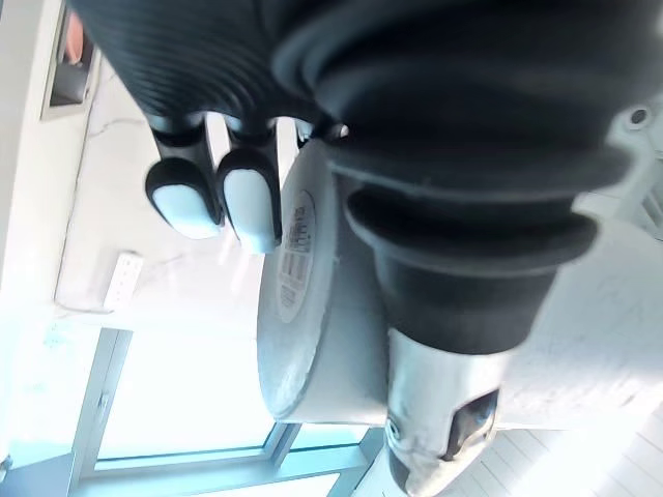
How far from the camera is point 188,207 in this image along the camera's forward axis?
0.352 ft

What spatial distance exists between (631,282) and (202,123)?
0.147m

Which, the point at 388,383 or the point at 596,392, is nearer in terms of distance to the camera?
the point at 388,383

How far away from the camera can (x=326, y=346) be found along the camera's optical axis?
8.8cm

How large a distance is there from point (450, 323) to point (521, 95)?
1.71 inches

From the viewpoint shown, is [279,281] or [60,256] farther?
[60,256]

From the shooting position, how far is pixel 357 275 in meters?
0.085

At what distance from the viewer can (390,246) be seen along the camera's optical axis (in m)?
0.063

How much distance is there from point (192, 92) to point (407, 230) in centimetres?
5.9

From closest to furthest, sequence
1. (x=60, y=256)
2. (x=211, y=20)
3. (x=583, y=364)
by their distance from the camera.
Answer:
(x=211, y=20) → (x=583, y=364) → (x=60, y=256)

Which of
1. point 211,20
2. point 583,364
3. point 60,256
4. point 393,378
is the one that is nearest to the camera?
point 211,20

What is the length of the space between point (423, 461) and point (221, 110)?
108 mm

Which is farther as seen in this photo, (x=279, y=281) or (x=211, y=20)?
(x=279, y=281)

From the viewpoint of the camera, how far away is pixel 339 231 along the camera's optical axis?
0.085 meters

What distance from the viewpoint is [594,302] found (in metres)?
0.100

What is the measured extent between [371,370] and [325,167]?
6.2 cm

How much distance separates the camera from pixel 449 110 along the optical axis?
0.048 meters

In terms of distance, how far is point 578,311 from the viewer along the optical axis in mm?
99

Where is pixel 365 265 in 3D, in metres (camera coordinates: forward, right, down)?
(0.085, 0.007, 0.002)

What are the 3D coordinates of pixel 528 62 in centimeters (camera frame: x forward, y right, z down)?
(4.0, 2.4, -2.5)

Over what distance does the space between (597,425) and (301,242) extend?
138 millimetres

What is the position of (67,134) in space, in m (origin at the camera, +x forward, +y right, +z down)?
(0.528, -0.462, -0.209)

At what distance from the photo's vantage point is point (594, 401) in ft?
0.379
